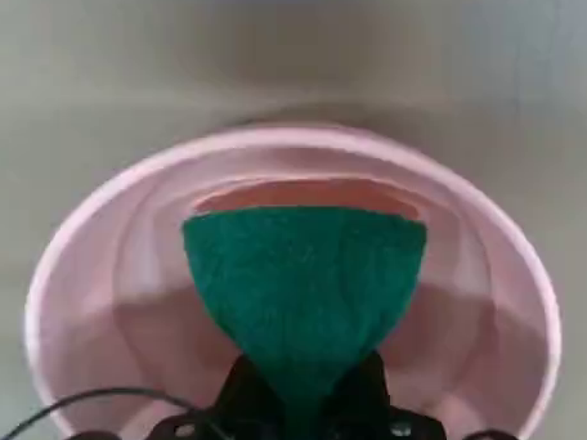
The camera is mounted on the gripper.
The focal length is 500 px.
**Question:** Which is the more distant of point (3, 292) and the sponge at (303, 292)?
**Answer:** It would be point (3, 292).

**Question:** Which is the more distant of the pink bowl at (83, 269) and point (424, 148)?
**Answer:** It would be point (424, 148).

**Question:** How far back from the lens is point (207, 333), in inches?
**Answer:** 6.6in, roughly.

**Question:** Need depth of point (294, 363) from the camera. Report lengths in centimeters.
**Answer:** It's roughly 12.7cm from the lens.

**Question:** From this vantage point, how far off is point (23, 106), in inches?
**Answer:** About 6.3in.

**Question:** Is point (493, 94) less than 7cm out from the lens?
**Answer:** nope

